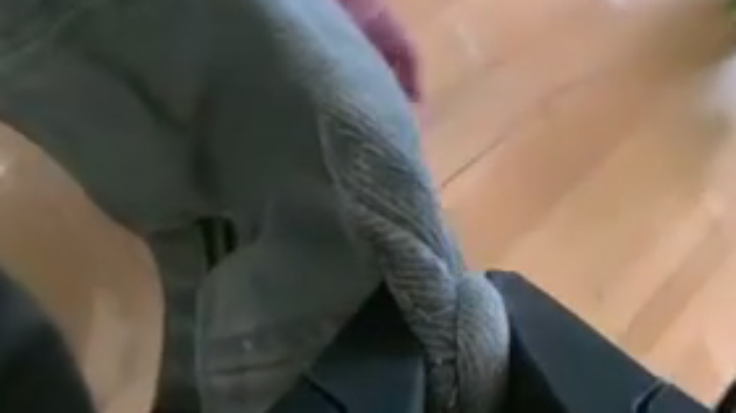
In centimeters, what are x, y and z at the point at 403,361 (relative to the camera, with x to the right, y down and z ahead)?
(0.3, 1.4, 7.9)

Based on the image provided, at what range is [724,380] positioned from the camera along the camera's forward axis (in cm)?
62.3

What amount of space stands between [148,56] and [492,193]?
0.396 metres

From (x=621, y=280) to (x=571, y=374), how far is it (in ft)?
1.718

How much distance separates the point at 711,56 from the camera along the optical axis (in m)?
0.645

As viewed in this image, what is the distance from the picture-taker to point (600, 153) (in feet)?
1.889

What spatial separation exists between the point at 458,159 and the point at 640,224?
157mm

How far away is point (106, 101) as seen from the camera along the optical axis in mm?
155

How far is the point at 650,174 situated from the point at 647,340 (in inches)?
4.49

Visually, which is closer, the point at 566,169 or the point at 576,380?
the point at 576,380

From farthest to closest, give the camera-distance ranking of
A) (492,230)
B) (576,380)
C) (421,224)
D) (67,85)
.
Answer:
(492,230) > (67,85) > (421,224) > (576,380)

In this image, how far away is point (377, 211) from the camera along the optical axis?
0.097 m

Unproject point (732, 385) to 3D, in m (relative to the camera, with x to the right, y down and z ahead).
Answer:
(0.262, 0.128, 0.626)

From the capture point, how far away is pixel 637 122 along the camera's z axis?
0.598m

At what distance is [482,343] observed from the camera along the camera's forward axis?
84 millimetres

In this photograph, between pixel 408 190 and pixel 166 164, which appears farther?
pixel 166 164

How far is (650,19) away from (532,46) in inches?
4.66

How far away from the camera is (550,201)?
55.0cm

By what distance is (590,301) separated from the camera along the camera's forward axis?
1.837 feet

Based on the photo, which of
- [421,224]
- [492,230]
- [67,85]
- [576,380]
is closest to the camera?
[576,380]

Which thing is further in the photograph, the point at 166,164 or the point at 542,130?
the point at 542,130

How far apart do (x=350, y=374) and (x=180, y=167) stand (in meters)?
0.092

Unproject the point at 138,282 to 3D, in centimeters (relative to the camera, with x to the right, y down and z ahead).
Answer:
(-11.0, 3.6, 40.6)
